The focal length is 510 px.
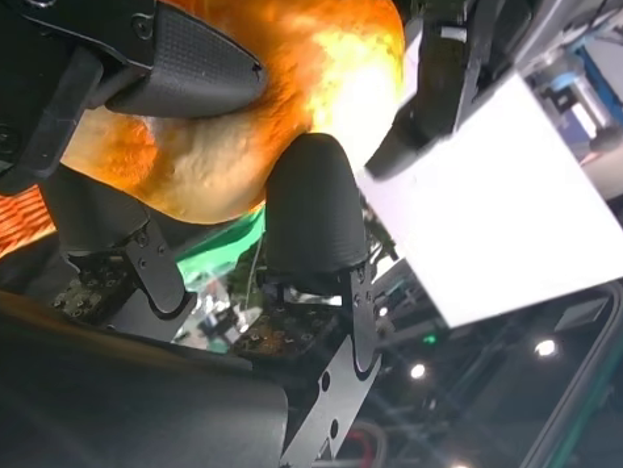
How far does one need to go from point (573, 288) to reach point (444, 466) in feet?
7.38

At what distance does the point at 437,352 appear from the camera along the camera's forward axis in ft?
17.11

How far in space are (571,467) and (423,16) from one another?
3609 millimetres

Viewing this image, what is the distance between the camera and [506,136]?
7.178 ft

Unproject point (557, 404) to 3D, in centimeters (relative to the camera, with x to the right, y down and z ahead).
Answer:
(169.6, 117.4, 349.7)

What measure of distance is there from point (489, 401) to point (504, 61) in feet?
14.59

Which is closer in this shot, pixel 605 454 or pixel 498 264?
pixel 498 264

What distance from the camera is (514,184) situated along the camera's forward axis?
2.25m

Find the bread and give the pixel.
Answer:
(291, 54)

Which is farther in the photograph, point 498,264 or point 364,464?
point 364,464

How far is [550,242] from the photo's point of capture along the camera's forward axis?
7.368ft

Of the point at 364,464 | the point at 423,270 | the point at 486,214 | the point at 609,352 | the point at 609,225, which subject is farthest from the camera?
the point at 364,464

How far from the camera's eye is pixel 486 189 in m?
2.35

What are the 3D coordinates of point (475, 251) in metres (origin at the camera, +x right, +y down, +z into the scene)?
(0.805, 0.089, 2.533)

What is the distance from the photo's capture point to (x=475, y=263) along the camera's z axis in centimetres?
256.1

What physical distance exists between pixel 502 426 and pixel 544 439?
60.7 centimetres

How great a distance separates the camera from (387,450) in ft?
14.81

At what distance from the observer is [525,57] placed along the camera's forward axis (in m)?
0.23
